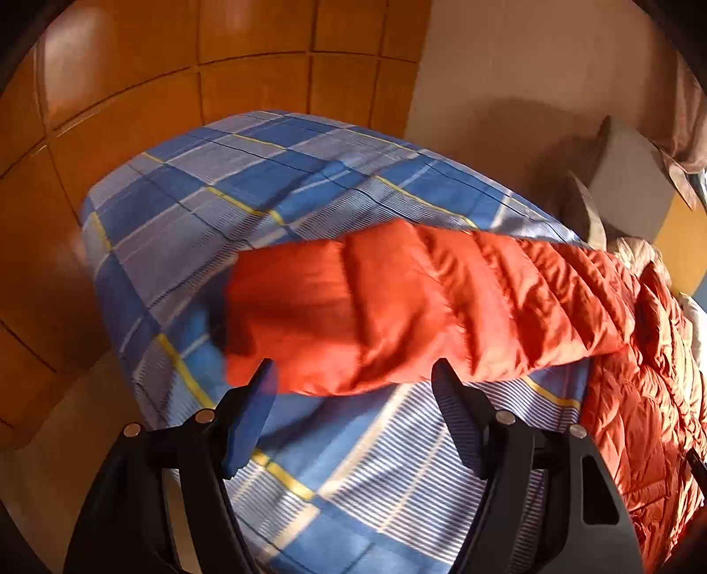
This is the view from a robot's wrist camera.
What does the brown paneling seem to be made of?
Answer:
Polished wood
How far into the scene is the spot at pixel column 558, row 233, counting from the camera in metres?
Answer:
Approximately 0.319 m
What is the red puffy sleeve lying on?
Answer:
The red puffy sleeve is lying on a blue plaid sheet.
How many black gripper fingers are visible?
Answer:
Two black gripper fingers are visible.
